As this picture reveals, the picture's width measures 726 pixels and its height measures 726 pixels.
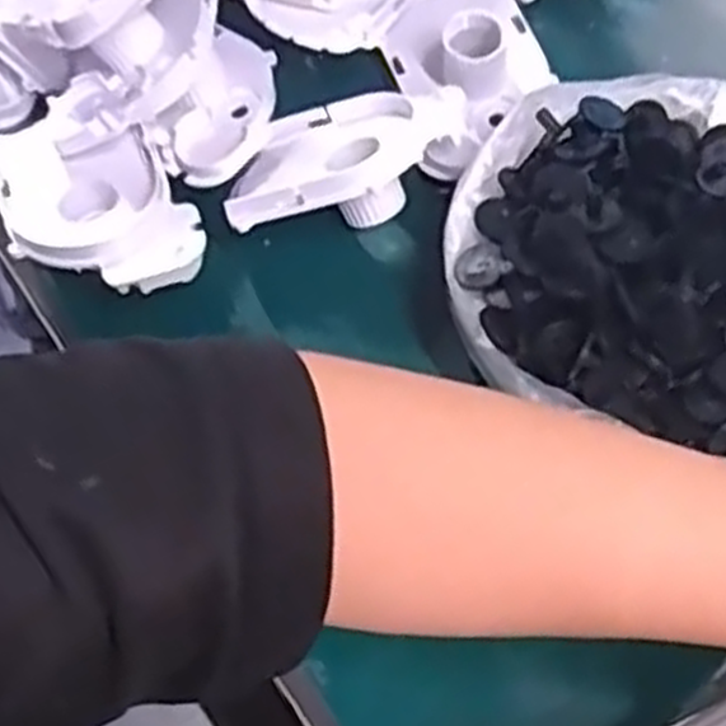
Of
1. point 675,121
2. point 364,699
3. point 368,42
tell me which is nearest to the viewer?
point 364,699

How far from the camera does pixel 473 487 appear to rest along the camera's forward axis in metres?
0.255

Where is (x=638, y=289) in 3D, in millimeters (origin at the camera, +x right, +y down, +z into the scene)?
(101, -27, 368)

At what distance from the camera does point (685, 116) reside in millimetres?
406

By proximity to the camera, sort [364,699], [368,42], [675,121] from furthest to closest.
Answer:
[368,42]
[675,121]
[364,699]

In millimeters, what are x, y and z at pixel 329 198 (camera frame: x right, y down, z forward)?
(-11, -61, 407)

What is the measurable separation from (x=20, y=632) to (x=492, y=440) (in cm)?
12.0

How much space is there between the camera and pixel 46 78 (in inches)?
18.51

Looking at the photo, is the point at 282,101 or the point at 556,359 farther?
the point at 282,101

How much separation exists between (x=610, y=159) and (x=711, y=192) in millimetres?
41

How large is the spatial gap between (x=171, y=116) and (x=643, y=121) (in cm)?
19.2

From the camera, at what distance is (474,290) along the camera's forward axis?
37.9 centimetres

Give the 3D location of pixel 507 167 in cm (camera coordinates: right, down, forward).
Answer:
(5.8, -7.5, 40.5)

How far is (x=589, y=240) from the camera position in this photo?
0.376m

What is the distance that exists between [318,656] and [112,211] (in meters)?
0.195

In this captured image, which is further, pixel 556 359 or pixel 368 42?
pixel 368 42

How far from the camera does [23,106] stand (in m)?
0.473

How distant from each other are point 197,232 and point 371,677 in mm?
187

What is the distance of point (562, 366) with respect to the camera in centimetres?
36.6

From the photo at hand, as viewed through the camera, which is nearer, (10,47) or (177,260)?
(177,260)

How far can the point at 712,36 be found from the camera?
46.7 centimetres

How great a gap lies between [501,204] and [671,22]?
0.503 feet

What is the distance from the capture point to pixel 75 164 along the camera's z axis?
0.443 meters
